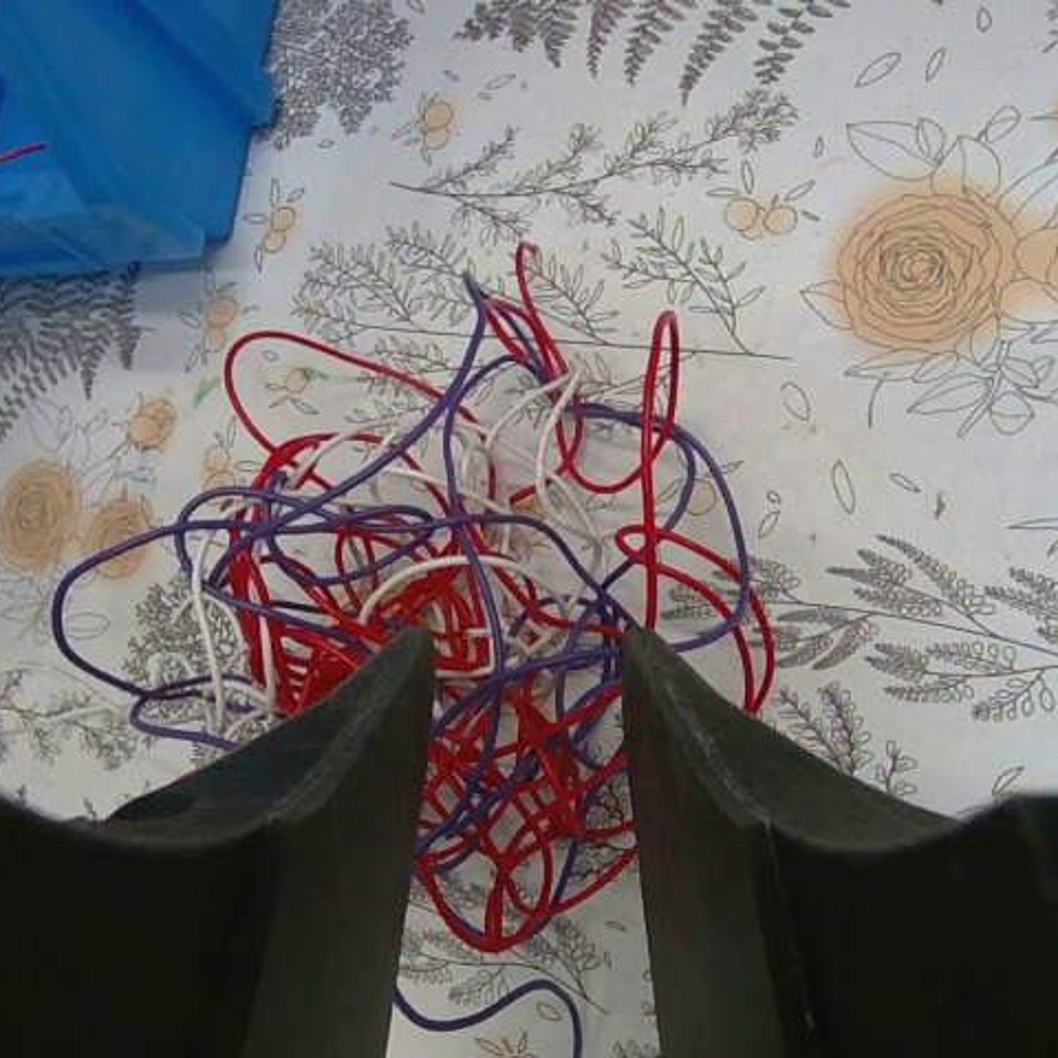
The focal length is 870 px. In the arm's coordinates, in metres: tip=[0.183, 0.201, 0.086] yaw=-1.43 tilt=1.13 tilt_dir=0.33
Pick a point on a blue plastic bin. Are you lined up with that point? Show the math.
Blue plastic bin: at (144, 93)
Spot straight below the gripper: (590, 664)
Offset right in the picture ≈ -0.125 m
Offset up in the picture ≈ 0.164 m
Picture right, in the arm's axes = (cos(yaw), sin(yaw)) = (cos(-1.43), sin(-1.43)) = (0.140, -0.990)
Picture up, in the arm's axes = (-sin(yaw), cos(yaw)) = (0.990, 0.140)
Move = offset right × picture right + offset up × picture up = -0.125 × (0.140, -0.990) + 0.164 × (0.990, 0.140) = (0.145, 0.147) m
New position = tip + move = (0.183, 0.201) + (0.145, 0.147) = (0.328, 0.348) m
Length of the move = √(0.145² + 0.147²) = 0.206 m
Lined up (within 0.02 m)? 0.206 ≥ 0.02, so no
